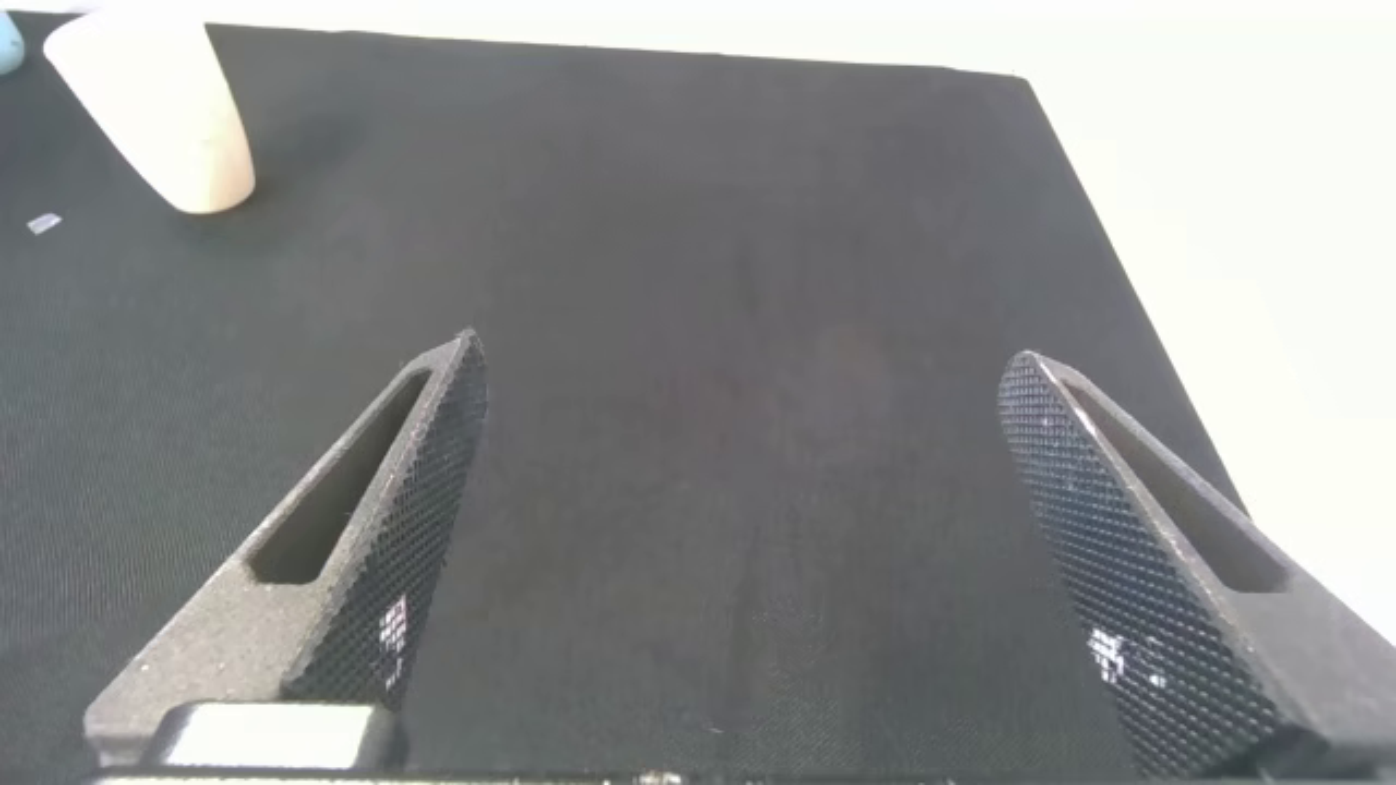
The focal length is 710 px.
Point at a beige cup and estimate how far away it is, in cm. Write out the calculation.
Location: (153, 110)
Edge pixels: (113, 143), (219, 63)
Size in pixels = sqrt((219 - 113)**2 + (143 - 63)**2) = 133 px
Actual size ~ 8.0 cm
Depth = focal length * actual size / size in pixels = 710 * 8.0 / 133 = 42.7 cm
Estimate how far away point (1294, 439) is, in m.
0.393
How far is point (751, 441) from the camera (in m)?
0.375
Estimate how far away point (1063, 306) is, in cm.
44.8
